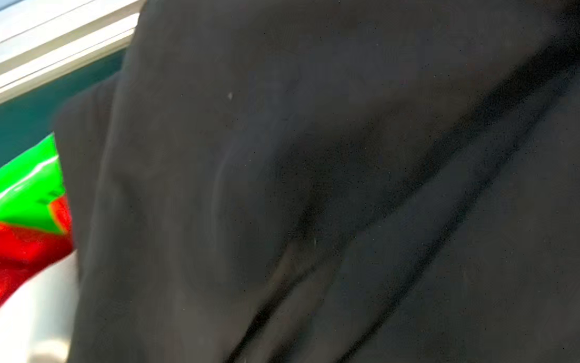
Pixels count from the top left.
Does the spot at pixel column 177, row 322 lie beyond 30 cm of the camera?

Nope.

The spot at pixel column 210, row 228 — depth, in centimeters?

12.6

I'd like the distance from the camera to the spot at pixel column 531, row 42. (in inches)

4.2

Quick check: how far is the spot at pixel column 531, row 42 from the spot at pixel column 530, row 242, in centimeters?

5.6

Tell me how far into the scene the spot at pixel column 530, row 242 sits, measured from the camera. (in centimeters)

10.0

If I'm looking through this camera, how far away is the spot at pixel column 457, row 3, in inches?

4.4

